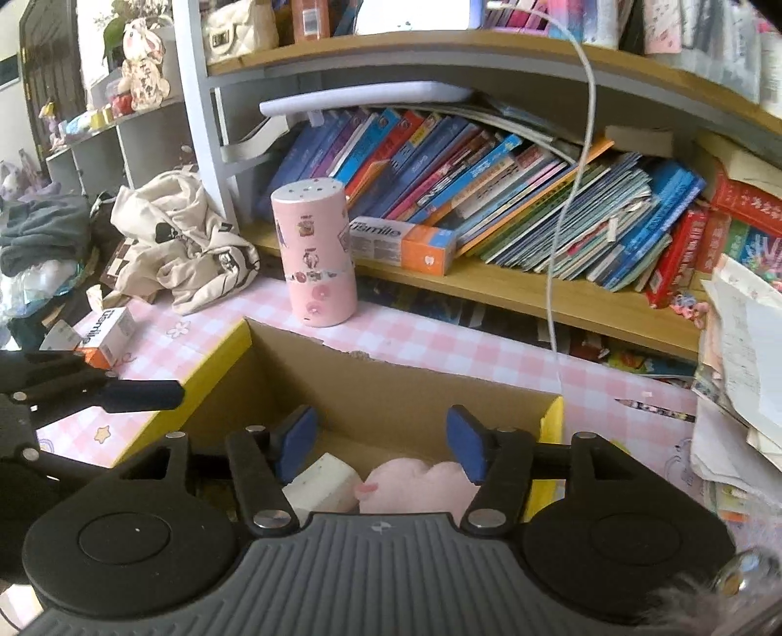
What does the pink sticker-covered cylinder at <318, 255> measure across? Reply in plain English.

Side to side, the width of the pink sticker-covered cylinder at <318, 255> is about 81 mm.

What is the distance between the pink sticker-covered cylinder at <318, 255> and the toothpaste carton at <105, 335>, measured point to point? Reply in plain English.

Straight-line distance, the pink sticker-covered cylinder at <318, 255> to the toothpaste carton at <105, 335>: 326 mm.

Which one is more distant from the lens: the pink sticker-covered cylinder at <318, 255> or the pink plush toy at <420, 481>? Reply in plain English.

Between the pink sticker-covered cylinder at <318, 255> and the pink plush toy at <420, 481>, the object deeper in the scene is the pink sticker-covered cylinder.

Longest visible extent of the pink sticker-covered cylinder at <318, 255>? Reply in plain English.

The longest side of the pink sticker-covered cylinder at <318, 255> is approximately 180 mm.

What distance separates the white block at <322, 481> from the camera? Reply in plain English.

The depth of the white block at <322, 481> is 256 mm.

